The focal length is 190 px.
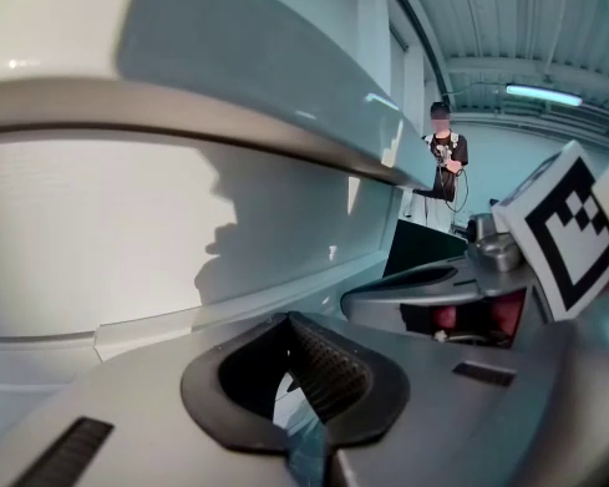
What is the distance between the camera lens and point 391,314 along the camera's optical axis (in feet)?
0.438

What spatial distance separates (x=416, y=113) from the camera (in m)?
1.472

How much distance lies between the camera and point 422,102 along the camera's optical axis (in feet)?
4.640

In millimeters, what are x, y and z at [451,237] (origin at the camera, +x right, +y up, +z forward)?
(312, 8, 349)

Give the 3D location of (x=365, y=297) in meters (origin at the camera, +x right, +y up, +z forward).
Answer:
(0.049, -0.044, 0.148)

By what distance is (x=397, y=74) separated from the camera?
1.320 m

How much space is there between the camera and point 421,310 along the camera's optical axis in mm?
119

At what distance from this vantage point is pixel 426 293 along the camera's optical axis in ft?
0.406

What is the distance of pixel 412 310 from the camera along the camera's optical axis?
0.123m

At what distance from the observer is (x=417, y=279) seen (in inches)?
6.65

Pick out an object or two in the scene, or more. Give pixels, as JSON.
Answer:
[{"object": "person", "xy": [441, 155]}]
